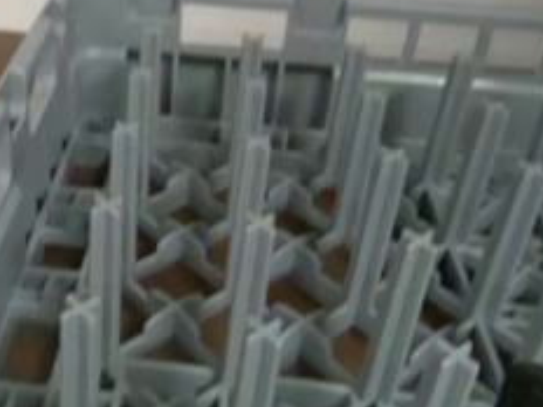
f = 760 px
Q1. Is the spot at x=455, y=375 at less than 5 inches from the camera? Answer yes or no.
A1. no

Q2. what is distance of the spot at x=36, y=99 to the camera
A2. 13.6 inches

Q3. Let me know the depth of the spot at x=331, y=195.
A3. 17.4 inches

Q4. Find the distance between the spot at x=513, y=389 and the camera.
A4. 4.0 inches

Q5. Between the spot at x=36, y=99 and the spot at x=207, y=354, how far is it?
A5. 5.6 inches

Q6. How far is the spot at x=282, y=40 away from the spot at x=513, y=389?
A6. 15.0 inches

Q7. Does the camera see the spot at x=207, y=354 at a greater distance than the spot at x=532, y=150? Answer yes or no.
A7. no

